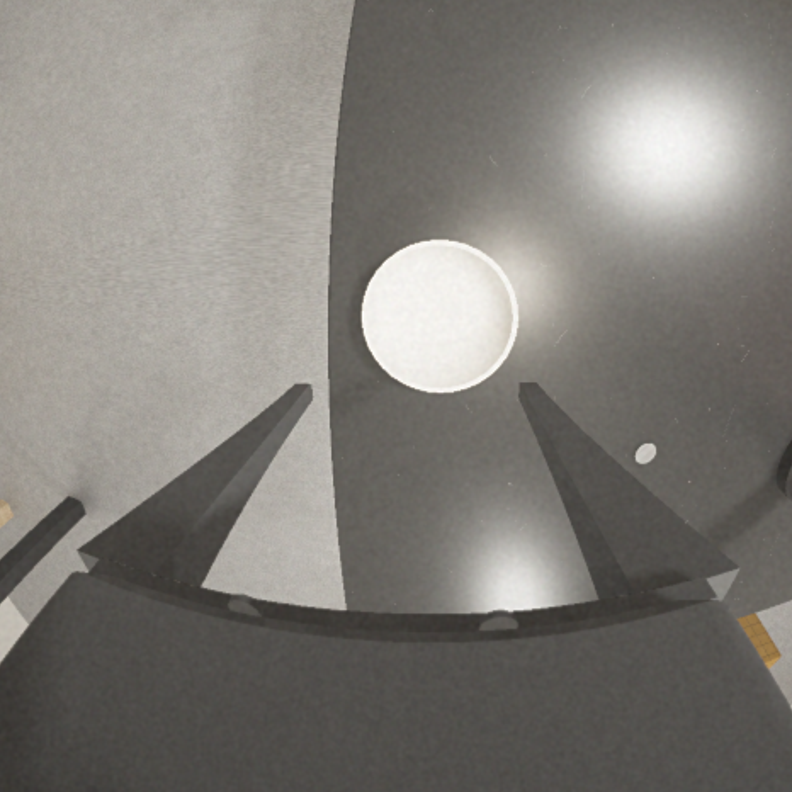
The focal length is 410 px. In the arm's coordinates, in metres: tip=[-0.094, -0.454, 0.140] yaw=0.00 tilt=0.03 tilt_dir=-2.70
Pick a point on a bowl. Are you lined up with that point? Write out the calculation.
Bowl: pixel (439, 316)
Going straight down, the gripper lands at: (429, 323)
Gap right in the picture ≈ 0.007 m
Gap up in the picture ≈ 0.004 m
Picture right, in the arm's axes = (cos(yaw), sin(yaw)) = (cos(0.00), sin(0.00)) = (1.000, 0.000)
Picture up, in the arm's axes = (-sin(yaw), cos(yaw)) = (0.000, 1.000)
Move = gap right · picture right + gap up · picture up = 0.007 · (1.000, 0.000) + 0.004 · (0.000, 1.000) = (0.007, 0.004) m
Target = tip + move = (-0.094, -0.454) + (0.007, 0.004) = (-0.087, -0.450) m
Distance to move = √(0.007² + 0.004²) = 0.008 m
Lined up (within 0.02 m)? 0.008 < 0.02, so yes
